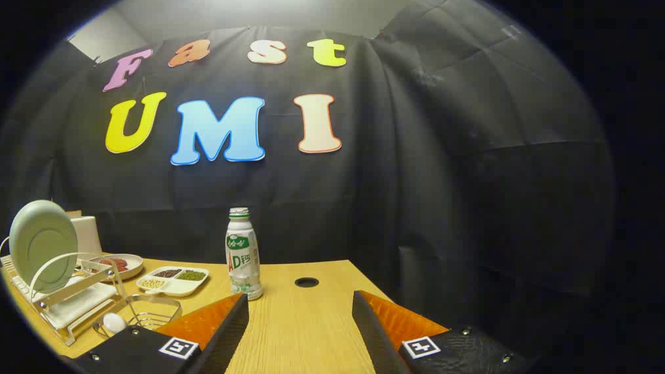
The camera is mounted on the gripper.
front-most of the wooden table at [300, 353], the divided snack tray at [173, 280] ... The wooden table
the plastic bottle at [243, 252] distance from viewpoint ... 330 millimeters
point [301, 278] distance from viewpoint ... 431 millimeters
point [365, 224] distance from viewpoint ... 770 millimeters
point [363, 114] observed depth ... 855 millimeters
